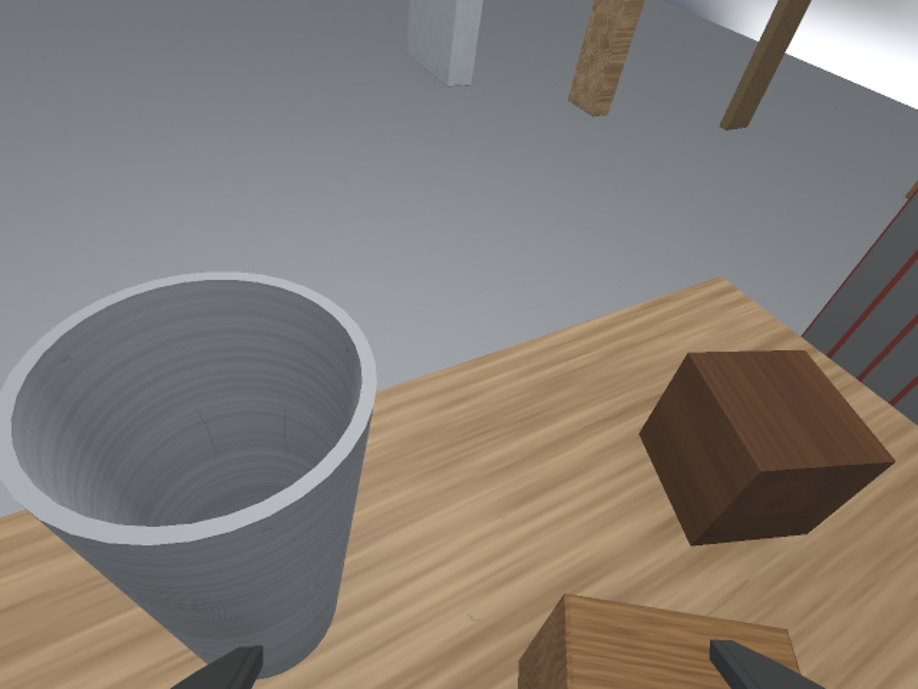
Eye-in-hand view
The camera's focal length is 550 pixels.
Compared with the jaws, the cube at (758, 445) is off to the right.
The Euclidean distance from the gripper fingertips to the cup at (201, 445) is 9.5 cm.
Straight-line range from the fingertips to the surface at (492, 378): 15.3 cm.
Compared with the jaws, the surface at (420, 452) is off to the left.
